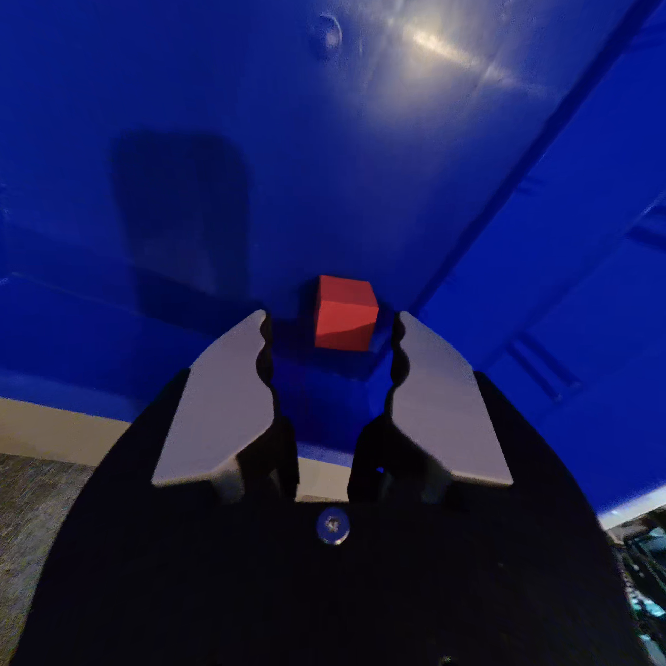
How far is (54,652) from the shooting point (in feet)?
0.129

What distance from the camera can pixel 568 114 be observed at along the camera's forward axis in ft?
0.343

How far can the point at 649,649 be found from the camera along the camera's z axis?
1778mm

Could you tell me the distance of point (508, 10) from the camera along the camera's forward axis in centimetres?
8.9

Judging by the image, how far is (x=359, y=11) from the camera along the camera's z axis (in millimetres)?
86

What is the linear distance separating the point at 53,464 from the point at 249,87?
0.373 metres

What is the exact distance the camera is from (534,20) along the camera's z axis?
3.55 inches

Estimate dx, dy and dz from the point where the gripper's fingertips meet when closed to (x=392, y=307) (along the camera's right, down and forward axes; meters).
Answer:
(0.032, -0.006, 0.006)

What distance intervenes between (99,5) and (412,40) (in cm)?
9.5

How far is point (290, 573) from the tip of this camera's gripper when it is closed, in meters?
0.111

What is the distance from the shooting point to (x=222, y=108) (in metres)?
0.097

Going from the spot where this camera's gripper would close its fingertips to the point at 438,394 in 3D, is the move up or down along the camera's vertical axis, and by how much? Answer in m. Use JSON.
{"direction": "down", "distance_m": 0.027}

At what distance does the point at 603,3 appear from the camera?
89 mm

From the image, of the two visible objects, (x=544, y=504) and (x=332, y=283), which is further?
(x=332, y=283)

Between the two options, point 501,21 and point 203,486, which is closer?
point 203,486

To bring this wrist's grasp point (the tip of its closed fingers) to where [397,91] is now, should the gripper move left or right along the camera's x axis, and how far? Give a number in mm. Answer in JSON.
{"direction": "right", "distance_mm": 23}

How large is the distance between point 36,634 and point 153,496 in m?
0.021

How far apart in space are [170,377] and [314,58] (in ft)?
0.435

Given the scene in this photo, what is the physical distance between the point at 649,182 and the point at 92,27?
0.557 ft

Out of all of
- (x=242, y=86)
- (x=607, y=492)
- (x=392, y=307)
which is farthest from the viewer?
(x=392, y=307)

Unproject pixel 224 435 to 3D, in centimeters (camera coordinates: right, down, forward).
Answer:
(-2.7, 2.6, 7.0)

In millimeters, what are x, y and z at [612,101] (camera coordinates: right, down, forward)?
(93, -77, 94)

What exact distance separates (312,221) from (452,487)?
0.108m

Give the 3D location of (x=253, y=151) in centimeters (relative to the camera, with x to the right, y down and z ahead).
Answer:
(-3.0, -6.9, 10.5)

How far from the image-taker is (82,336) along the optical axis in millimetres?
120

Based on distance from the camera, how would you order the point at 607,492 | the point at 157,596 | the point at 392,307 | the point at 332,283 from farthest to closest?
the point at 392,307 → the point at 332,283 → the point at 607,492 → the point at 157,596

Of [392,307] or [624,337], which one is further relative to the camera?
[392,307]
